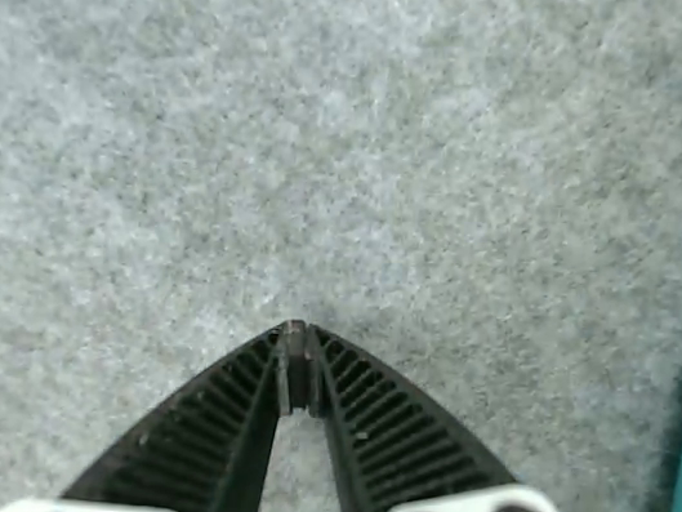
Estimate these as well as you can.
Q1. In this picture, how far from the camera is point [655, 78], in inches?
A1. 4.9

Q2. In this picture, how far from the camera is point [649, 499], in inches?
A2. 5.4

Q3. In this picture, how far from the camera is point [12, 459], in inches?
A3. 5.2

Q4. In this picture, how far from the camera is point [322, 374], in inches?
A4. 4.4

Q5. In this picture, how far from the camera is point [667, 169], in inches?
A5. 5.0

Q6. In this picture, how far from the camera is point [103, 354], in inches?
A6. 5.0

